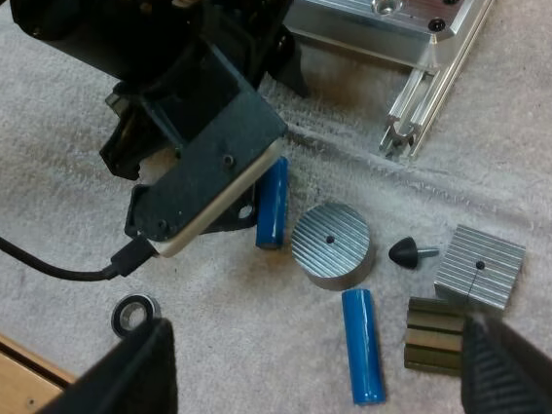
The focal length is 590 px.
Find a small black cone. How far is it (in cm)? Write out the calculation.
Pixel: (402, 254)
Endpoints: (407, 269), (416, 245)
Apparent size = sqrt((416 - 407)**2 + (269 - 245)**2) = 26 px
Physical size ~ 1.6 cm
Distance from the camera = focal length * physical size / apparent size = 590 * 1.6 / 26 = 36.3 cm
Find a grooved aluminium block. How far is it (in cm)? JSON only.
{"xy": [479, 264], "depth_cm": 33.7}
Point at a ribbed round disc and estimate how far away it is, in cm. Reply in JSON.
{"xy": [330, 244], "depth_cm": 36.2}
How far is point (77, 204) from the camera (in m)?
0.450
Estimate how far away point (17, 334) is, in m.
0.415
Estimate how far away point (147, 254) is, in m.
0.291
